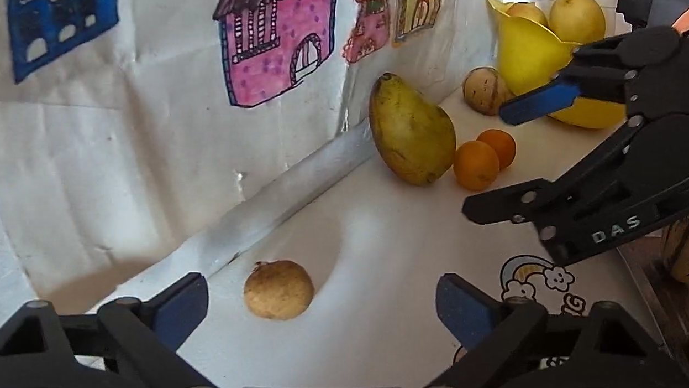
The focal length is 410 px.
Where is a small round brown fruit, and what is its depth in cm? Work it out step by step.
Pixel: (278, 291)
Opposite edges: (243, 290), (314, 290)
Span in pixels = 314 − 243 = 71 px
True span ≈ 3.0 cm
Distance = focal length × true span ÷ span in pixels = 410 × 3.0 ÷ 71 = 17.3 cm
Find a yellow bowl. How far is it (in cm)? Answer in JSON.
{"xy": [533, 53], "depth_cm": 34.6}
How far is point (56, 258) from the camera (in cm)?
11.2
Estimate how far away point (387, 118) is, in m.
0.249
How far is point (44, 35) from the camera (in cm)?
8.8
